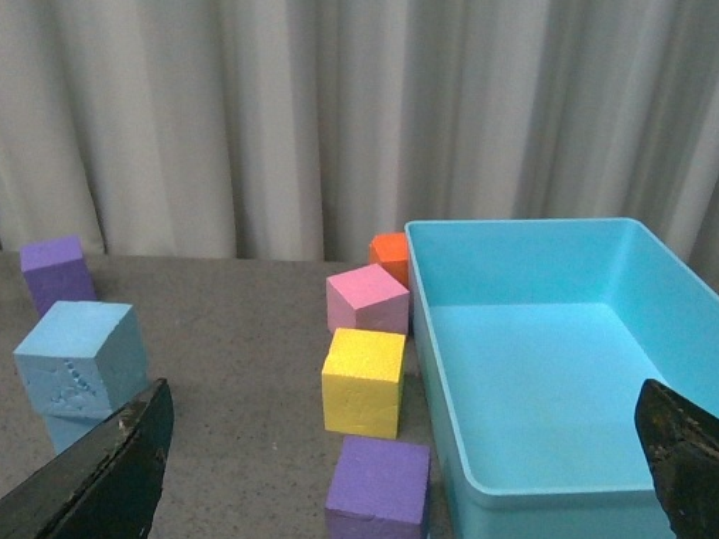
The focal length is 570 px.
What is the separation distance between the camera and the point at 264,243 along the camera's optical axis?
72.0cm

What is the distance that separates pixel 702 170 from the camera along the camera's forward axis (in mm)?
623

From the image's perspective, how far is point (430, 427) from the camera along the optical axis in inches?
18.35

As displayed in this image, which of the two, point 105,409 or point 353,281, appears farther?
point 353,281

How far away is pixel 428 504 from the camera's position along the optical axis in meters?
0.373

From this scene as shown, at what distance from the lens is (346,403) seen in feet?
1.448

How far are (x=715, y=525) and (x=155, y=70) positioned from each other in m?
0.609

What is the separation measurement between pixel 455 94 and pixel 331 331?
12.46 inches

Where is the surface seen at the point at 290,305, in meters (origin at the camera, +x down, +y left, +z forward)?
(0.040, 0.077, 0.621)

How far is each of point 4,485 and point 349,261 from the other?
0.463 m

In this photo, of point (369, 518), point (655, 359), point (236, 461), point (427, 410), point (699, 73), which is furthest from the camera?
point (699, 73)

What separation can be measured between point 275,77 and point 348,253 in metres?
0.255

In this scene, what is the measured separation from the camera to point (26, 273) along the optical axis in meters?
0.554

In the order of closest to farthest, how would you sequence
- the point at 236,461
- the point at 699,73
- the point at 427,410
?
the point at 236,461, the point at 427,410, the point at 699,73

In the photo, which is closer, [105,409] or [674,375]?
[105,409]

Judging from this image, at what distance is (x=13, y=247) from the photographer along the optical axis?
0.722 meters

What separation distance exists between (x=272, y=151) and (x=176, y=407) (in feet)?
1.008

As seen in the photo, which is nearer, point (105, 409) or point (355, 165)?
point (105, 409)

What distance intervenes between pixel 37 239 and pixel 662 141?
752 millimetres

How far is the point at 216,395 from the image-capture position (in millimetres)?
497

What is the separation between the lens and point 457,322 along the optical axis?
23.27 inches

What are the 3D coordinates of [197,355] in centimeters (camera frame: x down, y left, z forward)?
(8.3, 15.7, 54.4)

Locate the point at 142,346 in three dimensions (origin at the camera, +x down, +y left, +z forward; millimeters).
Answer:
(61, 170, 439)
